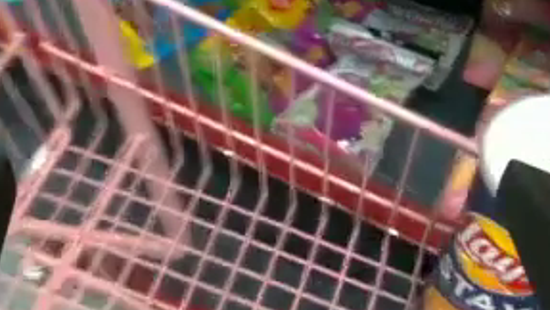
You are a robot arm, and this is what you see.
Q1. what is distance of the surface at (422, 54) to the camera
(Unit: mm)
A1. 653 mm

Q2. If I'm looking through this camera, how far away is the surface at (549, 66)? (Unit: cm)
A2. 67.3 cm

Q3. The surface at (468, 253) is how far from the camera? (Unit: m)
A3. 0.289 m

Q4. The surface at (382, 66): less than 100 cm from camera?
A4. yes

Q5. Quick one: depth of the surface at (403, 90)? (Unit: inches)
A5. 24.3 in

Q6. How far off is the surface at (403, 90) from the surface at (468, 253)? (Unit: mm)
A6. 347 mm

